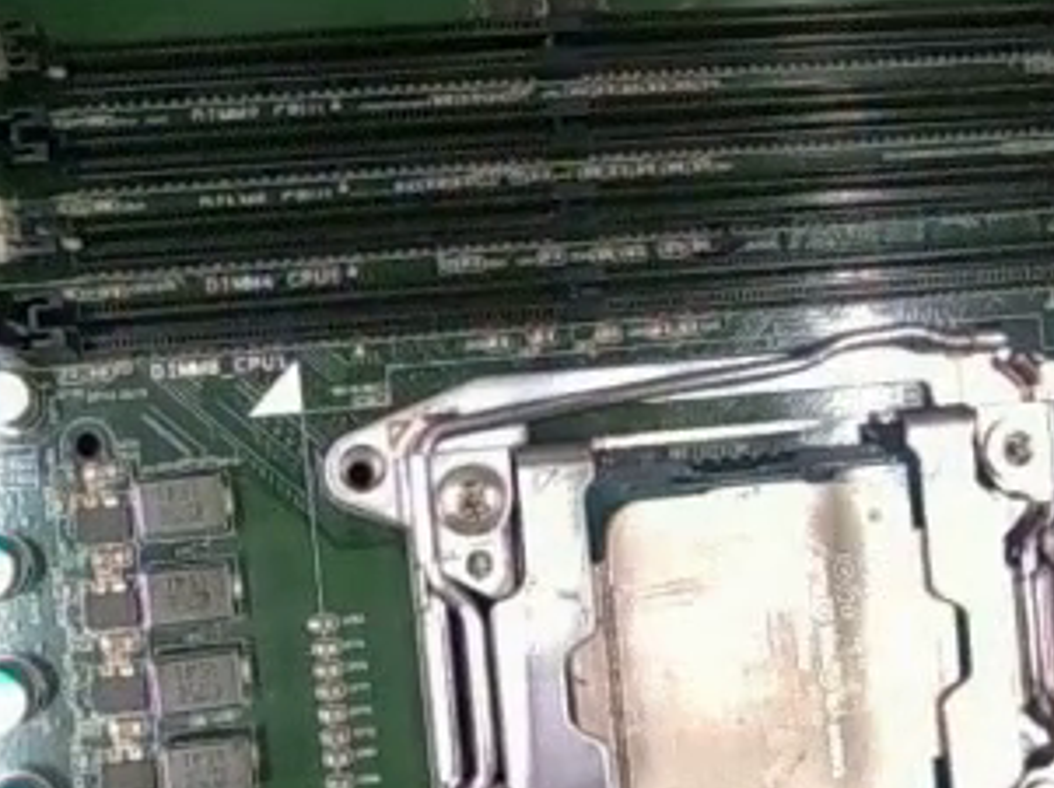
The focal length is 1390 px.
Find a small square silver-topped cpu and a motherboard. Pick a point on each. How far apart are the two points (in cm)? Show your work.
Small square silver-topped cpu: at (782, 646), depth ≈ 17.0 cm
Motherboard: at (222, 520), depth ≈ 16.3 cm
Offset in the image plane ≈ 6.9 cm
Depth offset = 17.0 − 16.3 = 0.7 cm
Straight-line distance = √(offset in the image plane² + depth offset²) = √(6.9² + 0.7²) = 6.9 cm
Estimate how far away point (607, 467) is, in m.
0.173
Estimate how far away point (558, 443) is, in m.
0.170
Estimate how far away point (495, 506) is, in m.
0.168
